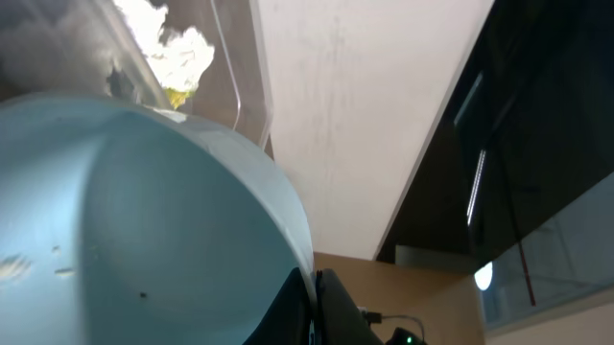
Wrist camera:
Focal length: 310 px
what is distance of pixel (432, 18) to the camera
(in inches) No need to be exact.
19 inches.
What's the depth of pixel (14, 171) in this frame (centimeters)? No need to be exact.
10 centimeters.
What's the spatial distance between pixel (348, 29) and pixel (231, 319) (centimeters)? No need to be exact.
49 centimeters.
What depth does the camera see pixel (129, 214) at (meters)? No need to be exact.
0.13 meters.
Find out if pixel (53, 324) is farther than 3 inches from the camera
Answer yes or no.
Yes.
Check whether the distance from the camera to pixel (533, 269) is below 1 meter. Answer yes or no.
No.
